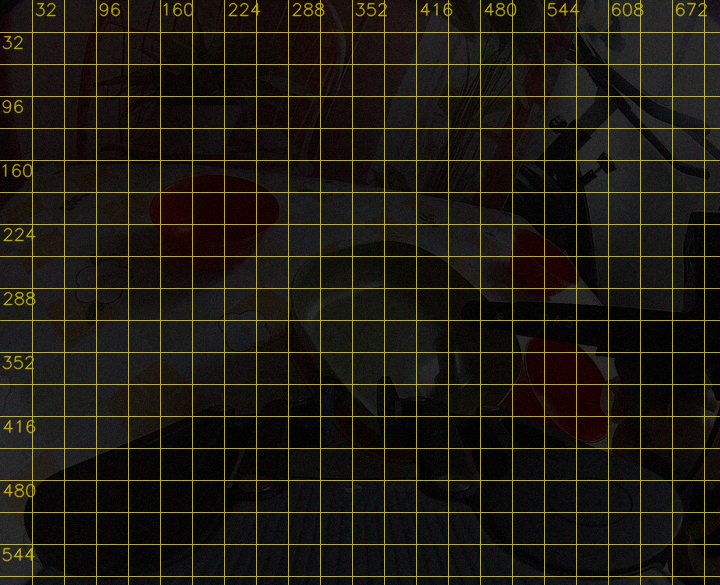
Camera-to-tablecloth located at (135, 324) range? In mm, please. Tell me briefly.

The depth is 218 millimeters.

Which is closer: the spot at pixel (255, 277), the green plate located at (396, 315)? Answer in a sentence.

The green plate located at (396, 315) is closer to the camera.

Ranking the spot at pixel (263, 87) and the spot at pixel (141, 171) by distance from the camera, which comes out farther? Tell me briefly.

the spot at pixel (263, 87)

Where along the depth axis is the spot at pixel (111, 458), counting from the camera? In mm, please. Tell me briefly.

Approximately 57 millimeters.

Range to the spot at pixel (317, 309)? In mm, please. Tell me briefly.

Looks like 208 millimeters.

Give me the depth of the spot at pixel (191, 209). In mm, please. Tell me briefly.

Approximately 295 millimeters.

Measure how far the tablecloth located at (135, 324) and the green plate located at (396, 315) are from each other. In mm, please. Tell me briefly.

I get 196 millimeters.

